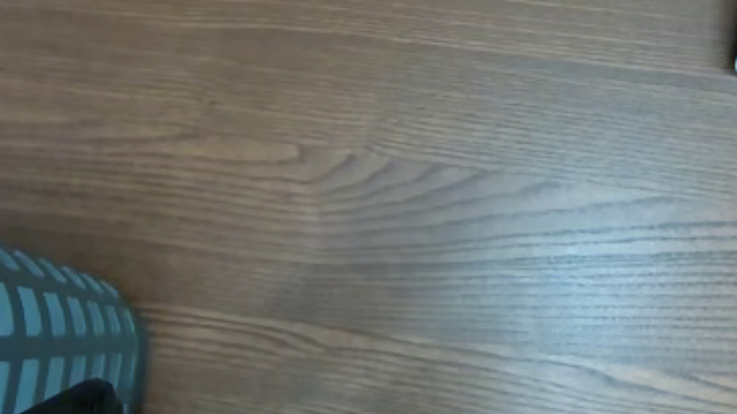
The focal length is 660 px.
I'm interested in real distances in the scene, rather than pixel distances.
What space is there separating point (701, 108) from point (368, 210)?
0.825 feet

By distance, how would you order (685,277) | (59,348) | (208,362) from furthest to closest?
(208,362) > (685,277) > (59,348)

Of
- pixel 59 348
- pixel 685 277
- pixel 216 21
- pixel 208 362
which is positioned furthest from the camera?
pixel 216 21

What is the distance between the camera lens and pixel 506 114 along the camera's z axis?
467mm

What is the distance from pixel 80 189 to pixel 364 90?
8.44 inches

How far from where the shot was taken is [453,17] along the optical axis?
0.485 meters

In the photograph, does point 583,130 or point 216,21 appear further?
point 216,21

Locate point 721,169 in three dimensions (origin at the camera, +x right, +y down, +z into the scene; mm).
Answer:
(251, -26, 439)

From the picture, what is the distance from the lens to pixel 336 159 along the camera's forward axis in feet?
1.573

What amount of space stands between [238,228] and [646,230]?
0.939 feet

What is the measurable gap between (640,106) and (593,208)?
0.083 metres

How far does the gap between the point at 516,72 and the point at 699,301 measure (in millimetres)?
207

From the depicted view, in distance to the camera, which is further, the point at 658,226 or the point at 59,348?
the point at 658,226

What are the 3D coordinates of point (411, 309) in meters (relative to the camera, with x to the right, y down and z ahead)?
(0.030, 0.070, 0.455)

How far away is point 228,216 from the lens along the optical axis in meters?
0.484

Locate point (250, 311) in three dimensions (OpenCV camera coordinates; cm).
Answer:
(-7.8, 7.1, 47.0)

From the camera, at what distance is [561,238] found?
1.469 feet

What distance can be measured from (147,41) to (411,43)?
0.197 m

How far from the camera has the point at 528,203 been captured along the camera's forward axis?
0.454 m

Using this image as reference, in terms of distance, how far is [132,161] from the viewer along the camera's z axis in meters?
0.500

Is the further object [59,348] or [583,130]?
[583,130]

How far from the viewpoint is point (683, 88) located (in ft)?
1.483

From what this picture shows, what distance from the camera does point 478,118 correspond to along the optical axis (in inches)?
18.48
